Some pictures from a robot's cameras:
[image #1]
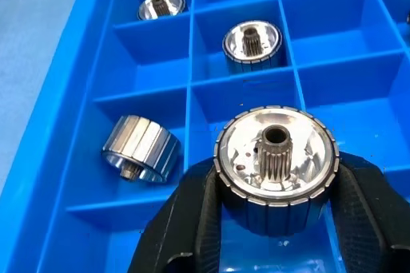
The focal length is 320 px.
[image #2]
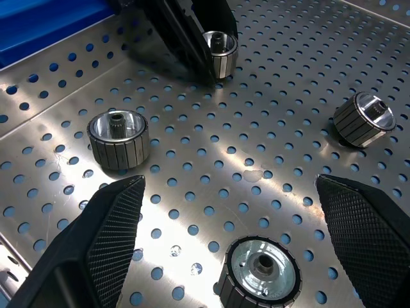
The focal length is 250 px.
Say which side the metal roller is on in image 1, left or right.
Right
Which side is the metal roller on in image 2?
Left
